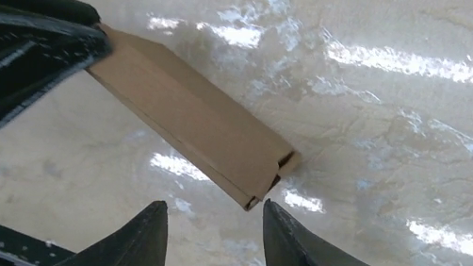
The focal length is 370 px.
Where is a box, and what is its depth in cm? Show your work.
Position in the image: (242, 156)
Edges: (109, 39), (276, 184)
Span in the image = sqrt((276 - 109)^2 + (184 - 39)^2) = 221 px
Real span: about 11.7 cm
Distance = focal length * real span / span in the image = 370 * 11.7 / 221 = 19.6 cm
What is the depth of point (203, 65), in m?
0.273
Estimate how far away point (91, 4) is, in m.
0.296
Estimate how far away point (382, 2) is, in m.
0.231
